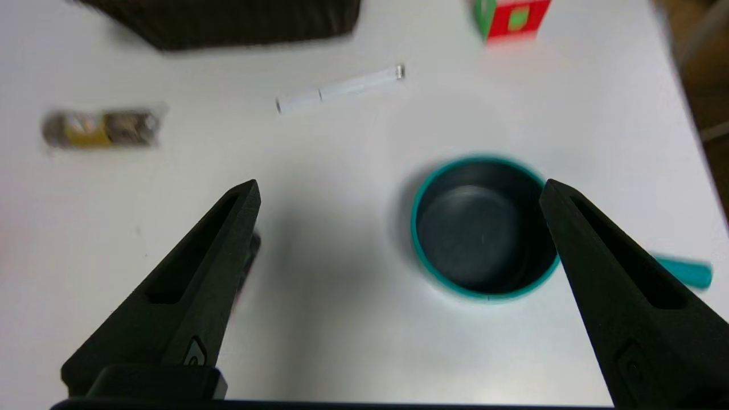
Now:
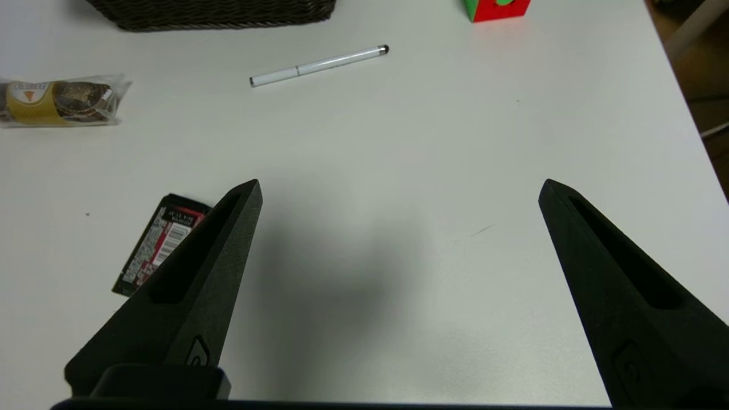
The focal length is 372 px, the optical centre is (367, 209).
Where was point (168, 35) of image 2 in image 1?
[201, 60]
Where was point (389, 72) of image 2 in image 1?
[407, 95]
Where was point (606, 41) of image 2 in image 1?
[617, 59]
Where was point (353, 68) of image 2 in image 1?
[374, 90]
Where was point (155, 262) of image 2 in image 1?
hidden
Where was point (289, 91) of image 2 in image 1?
[314, 114]
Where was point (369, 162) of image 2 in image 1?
[389, 181]
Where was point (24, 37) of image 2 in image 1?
[74, 66]
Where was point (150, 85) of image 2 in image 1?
[186, 109]
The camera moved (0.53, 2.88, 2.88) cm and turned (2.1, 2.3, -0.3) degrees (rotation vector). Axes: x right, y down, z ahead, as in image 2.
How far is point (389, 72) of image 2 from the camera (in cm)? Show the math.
In image 1: (407, 95)
Lens distortion: small
With the camera's turn undone = (407, 95) rotated by (-2.1, -2.3, 0.3) degrees = (392, 110)
Shift in y = 110 - 72 = 38 px
Pixels from centre = 110 - 209 = -99 px
Depth = (focal length * move down - pixels from centre * move ahead) / shift = (372 * 2.88 - (-99) * 2.88) / 38 = (1071.36 - (-285.12)) / 38 = 1356.48 / 38 = 35.7 cm
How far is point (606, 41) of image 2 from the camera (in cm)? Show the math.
In image 1: (617, 59)
Lens distortion: small
With the camera's turn undone = (617, 59) rotated by (-2.1, -2.3, 0.3) degrees = (593, 79)
Shift in y = 79 - 41 = 38 px
Pixels from centre = 79 - 209 = -130 px
Depth = (focal length * move down - pixels from centre * move ahead) / shift = (372 * 2.88 - (-130) * 2.88) / 38 = (1071.36 - (-374.4)) / 38 = 1445.76 / 38 = 38.0 cm
